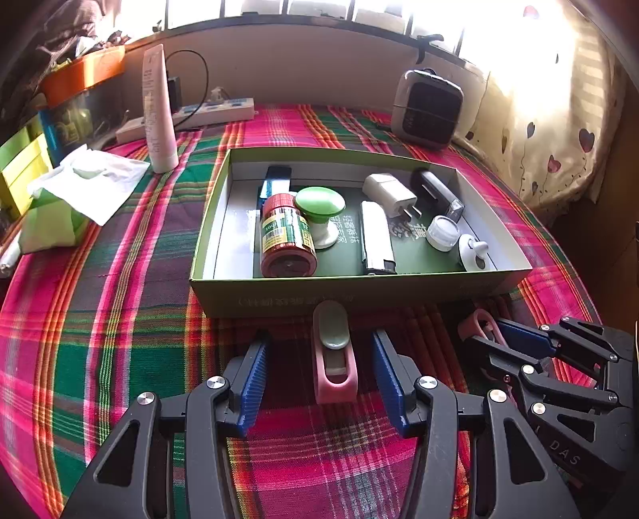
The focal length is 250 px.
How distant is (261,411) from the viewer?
104mm

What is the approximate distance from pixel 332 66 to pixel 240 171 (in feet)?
1.371

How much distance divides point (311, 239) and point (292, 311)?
4.2 cm

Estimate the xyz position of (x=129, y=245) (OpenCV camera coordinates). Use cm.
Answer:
(-15.2, -2.1, 15.4)

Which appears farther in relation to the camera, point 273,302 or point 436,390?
point 273,302

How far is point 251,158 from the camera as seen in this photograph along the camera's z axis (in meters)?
0.200

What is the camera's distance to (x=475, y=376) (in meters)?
0.125

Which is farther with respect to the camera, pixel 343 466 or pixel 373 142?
pixel 373 142

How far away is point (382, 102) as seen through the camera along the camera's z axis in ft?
1.538

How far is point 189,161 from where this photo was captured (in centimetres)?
23.5

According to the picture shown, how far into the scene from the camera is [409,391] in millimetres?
72

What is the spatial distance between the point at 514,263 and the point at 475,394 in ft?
0.398

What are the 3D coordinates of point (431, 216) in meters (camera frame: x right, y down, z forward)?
(0.110, -0.053, 0.219)

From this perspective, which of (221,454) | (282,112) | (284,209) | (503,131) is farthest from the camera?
(503,131)

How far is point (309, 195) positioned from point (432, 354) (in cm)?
12.9

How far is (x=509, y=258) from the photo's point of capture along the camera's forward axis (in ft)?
0.562

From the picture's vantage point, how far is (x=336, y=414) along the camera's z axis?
108mm
